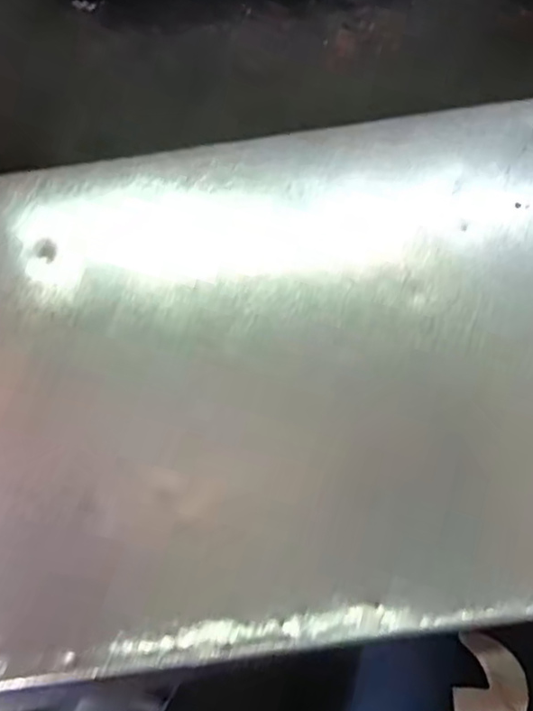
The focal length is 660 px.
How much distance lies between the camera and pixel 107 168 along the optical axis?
32.6 centimetres

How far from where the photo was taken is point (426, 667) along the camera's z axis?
0.42 metres

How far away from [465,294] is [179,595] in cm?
17.7

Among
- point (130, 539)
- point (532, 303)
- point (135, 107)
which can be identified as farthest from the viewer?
point (135, 107)

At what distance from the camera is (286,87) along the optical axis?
0.36 metres

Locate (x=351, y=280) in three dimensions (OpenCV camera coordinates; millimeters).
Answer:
(40, -35, 299)

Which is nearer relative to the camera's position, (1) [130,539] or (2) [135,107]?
(1) [130,539]

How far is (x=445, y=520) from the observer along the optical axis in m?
0.28

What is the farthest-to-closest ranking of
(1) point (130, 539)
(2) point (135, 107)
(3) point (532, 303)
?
(2) point (135, 107)
(1) point (130, 539)
(3) point (532, 303)

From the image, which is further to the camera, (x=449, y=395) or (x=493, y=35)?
(x=493, y=35)

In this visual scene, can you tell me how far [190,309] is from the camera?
0.31 metres

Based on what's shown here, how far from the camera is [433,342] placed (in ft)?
0.94

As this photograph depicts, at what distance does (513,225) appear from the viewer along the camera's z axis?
285 mm

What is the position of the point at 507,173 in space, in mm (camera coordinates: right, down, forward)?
(113, -85, 289)

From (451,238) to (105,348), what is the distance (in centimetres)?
16.7

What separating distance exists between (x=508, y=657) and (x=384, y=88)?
339mm

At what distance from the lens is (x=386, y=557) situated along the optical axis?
28.5cm

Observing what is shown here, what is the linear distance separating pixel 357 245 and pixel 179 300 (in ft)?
0.28

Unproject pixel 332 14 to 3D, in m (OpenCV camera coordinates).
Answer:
(0.037, -0.196, 0.356)

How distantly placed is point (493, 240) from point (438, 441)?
9.3 cm

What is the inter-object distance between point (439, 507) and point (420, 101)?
0.710ft

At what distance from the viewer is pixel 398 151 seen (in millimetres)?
301

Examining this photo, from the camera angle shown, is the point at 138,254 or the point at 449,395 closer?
the point at 449,395
